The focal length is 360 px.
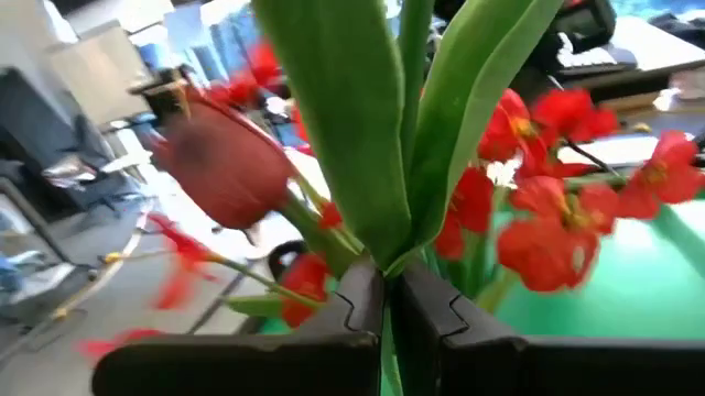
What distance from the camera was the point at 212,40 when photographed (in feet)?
11.414

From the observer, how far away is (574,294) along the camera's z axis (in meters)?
0.404

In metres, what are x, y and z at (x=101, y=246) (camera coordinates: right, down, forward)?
(-2.472, 0.441, 3.441)

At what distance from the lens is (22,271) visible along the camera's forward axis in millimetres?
3027

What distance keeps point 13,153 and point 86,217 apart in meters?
1.039

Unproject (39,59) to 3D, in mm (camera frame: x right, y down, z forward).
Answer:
(-3359, -1506, 3750)

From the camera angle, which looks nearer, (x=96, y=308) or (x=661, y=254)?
(x=661, y=254)

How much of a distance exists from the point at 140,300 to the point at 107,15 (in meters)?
3.064

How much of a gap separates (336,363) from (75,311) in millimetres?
3363

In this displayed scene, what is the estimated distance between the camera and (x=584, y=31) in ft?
0.839

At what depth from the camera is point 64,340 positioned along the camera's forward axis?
230.7 centimetres

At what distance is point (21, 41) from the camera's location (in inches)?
145.55

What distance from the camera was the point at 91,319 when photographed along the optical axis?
242.7cm

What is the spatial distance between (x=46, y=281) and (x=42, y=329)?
0.515 metres

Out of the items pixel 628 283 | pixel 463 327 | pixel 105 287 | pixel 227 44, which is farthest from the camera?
pixel 227 44

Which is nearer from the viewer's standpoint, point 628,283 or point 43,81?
point 628,283

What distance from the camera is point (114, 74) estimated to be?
3.681 meters
